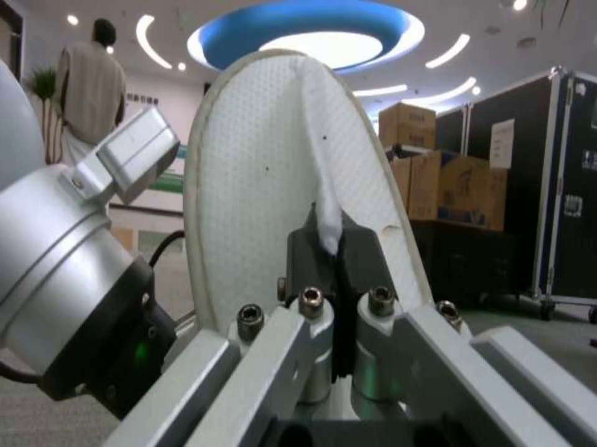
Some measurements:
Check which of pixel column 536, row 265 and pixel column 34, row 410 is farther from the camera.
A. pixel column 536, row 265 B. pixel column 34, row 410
A. pixel column 536, row 265
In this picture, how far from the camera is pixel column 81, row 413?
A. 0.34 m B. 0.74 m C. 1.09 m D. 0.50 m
B. 0.74 m
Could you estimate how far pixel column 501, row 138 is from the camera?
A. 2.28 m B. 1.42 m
A. 2.28 m
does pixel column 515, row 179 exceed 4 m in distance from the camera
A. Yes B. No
B. No
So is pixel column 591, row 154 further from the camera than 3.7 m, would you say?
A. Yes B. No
B. No
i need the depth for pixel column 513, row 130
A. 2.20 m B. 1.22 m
A. 2.20 m
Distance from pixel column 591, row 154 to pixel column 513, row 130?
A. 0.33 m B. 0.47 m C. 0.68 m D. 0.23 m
B. 0.47 m
